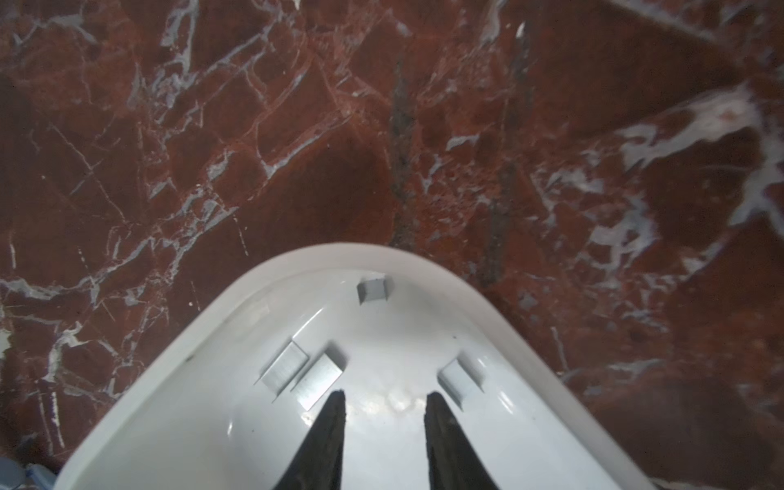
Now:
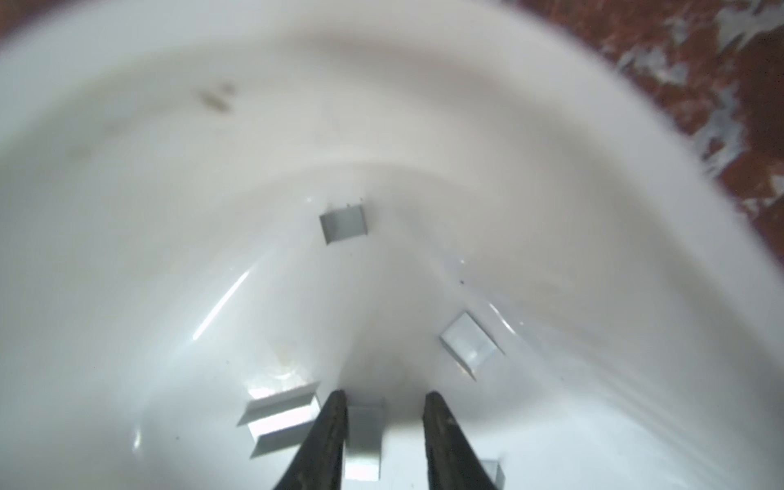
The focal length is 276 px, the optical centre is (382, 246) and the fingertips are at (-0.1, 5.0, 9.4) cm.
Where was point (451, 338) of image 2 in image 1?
[447, 373]
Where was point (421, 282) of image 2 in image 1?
[426, 333]
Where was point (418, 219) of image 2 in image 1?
[423, 291]
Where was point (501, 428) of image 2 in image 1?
[485, 450]
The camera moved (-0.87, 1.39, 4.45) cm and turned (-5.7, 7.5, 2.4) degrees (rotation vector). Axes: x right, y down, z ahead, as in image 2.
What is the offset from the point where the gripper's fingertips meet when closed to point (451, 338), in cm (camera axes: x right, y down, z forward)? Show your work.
Match in image 1: (447, 373)
Lens distortion: small
With the camera's turn undone = (447, 373) rotated by (5.7, -7.5, -2.4) degrees = (412, 337)
Shift in x = 412 - 451 = -39 px
Pixels from centre = 412 - 382 = 30 px
Depth = (focal length * move right - pixels from centre * move ahead) / shift = (276 * (-0.87) - 30 * 4.45) / (-39) = (-240.12 - 133.5) / (-39) = -373.62 / (-39) = 9.6 cm
Right of the camera ~ 2.4 cm
Down from the camera ~ 3.0 cm
From the fingertips = (right, down, depth) - fingertips = (2.4, 3.0, 9.6) - (-0.1, 5.0, 9.4) = (2.5, -2.0, 0.2) cm
Between the fingers? maybe
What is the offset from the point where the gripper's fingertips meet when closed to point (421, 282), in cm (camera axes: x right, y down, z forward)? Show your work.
Match in image 1: (426, 333)
Lens distortion: small
With the camera's turn undone = (426, 333) rotated by (5.7, -7.5, -2.4) degrees = (392, 302)
Shift in x = 392 - 421 = -29 px
Pixels from centre = 392 - 382 = 10 px
Depth = (focal length * move right - pixels from centre * move ahead) / shift = (276 * (-0.87) - 10 * 4.45) / (-29) = (-240.12 - 44.5) / (-29) = -284.62 / (-29) = 9.8 cm
Right of the camera = (x - centre x) * depth / focal length = (421 - 382) * 9.8 / 276 = 1.4 cm
Down from the camera = (y - centre y) * depth / focal length = (282 - 246) * 9.8 / 276 = 1.3 cm
From the fingertips = (right, down, depth) - fingertips = (1.4, 1.3, 9.8) - (-0.1, 5.0, 9.4) = (1.5, -3.7, 0.4) cm
Between the fingers? no
